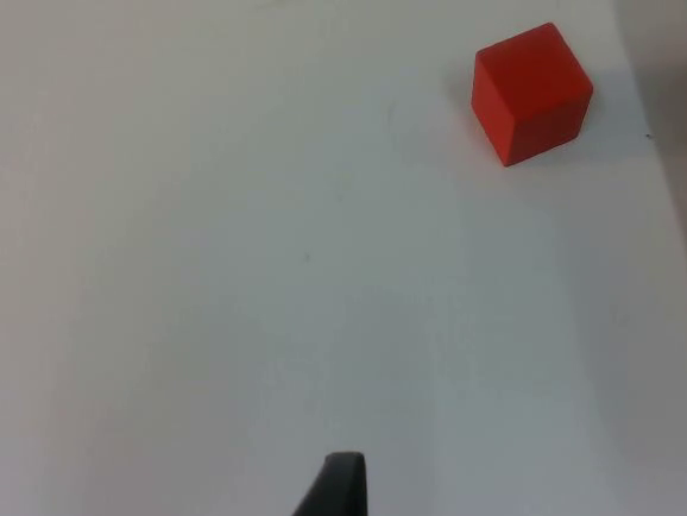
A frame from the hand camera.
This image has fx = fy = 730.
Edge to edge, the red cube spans 0.067 m.
